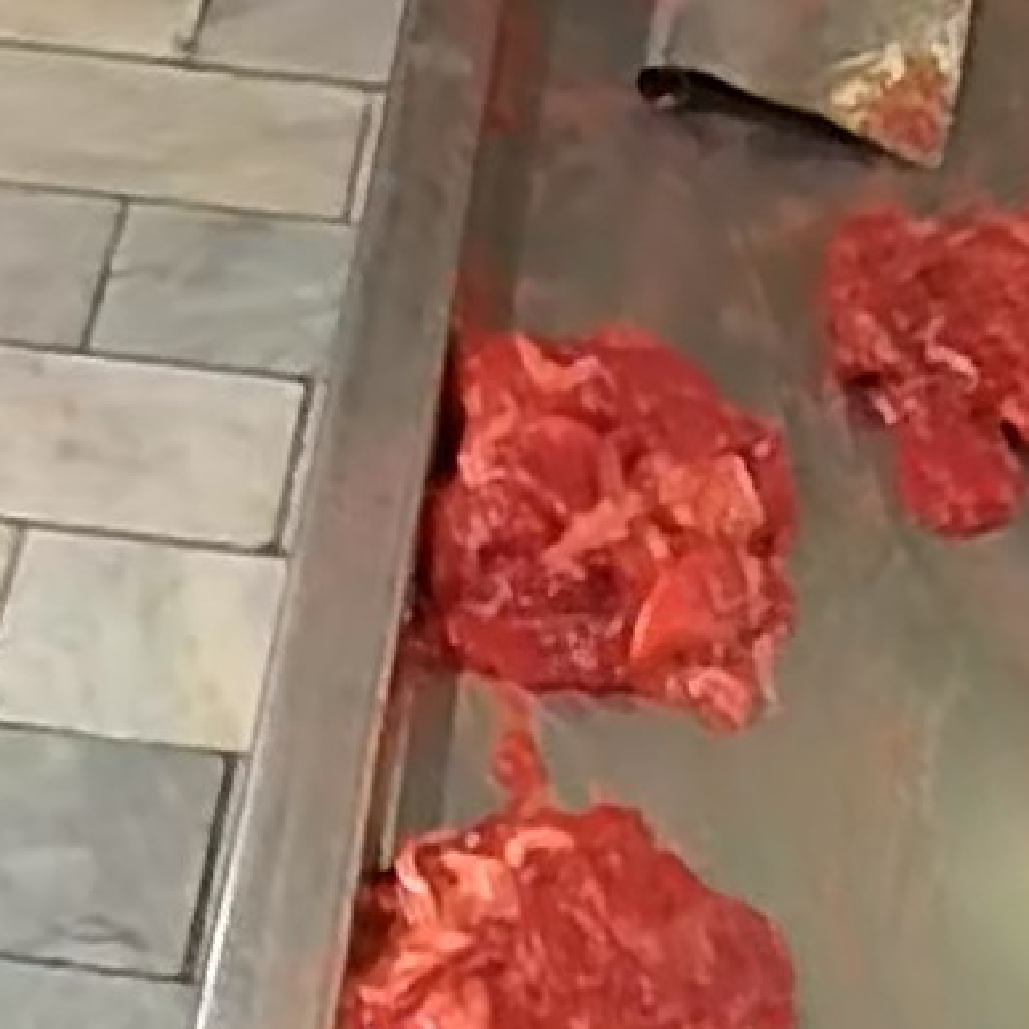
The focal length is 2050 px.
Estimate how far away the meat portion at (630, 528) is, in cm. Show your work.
Endpoints: (608, 332), (608, 701)
Actual span ≈ 12.8 cm
Apparent span = 701 - 332 = 369 px
Depth = focal length * actual span / apparent span = 2050 * 12.8 / 369 = 71.1 cm
